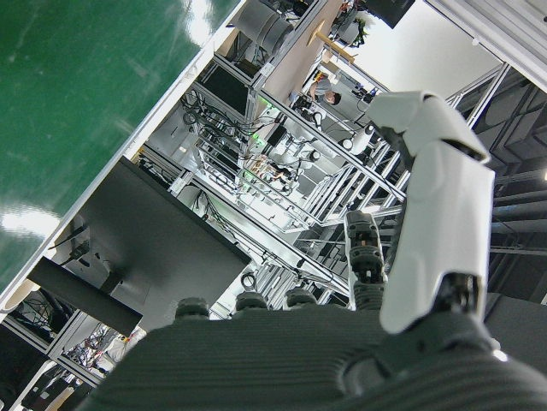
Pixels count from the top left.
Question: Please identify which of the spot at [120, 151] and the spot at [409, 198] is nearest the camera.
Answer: the spot at [409, 198]

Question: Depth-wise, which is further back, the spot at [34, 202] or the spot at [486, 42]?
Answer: the spot at [486, 42]

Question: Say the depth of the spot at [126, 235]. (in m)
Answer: roughly 0.58 m

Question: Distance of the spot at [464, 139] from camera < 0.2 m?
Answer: yep

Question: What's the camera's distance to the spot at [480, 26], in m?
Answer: roughly 0.54 m

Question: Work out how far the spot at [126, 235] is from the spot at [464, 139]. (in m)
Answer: roughly 0.56 m

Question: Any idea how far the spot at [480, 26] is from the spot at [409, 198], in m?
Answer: roughly 0.58 m

